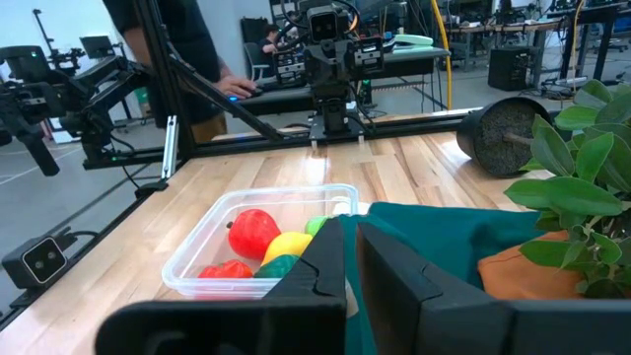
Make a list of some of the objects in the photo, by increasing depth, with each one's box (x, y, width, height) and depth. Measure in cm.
- green leafy plant: [505, 80, 126, 218], 22.7 cm
- orange cloth: [478, 231, 105, 69], 28.6 cm
- red toy tomato: [198, 259, 54, 19], 30.1 cm
- yellow toy lemon: [261, 232, 52, 34], 33.2 cm
- light green toy fruit: [305, 216, 23, 21], 35.1 cm
- teal cloth: [339, 203, 203, 152], 35.1 cm
- red toy tomato: [229, 209, 52, 52], 35.4 cm
- clear plastic container: [162, 184, 196, 116], 39.8 cm
- black plant pot: [456, 97, 96, 81], 49.3 cm

